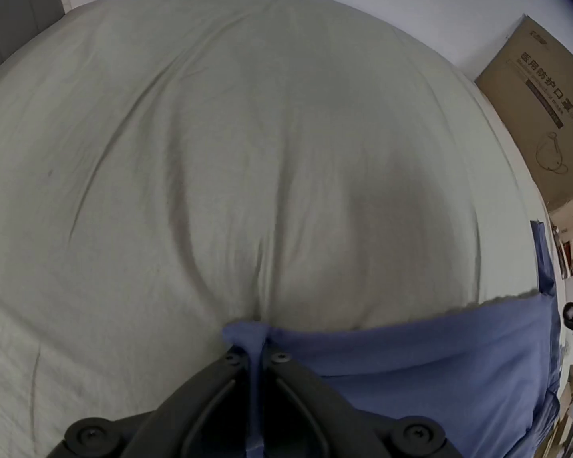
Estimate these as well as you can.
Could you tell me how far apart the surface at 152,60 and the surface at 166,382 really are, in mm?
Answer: 241 mm
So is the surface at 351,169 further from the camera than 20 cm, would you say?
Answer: no
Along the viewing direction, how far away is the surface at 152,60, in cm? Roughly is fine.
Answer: 14 cm
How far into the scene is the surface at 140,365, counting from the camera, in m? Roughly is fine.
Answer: 0.07 m
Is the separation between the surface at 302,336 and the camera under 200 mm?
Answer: yes
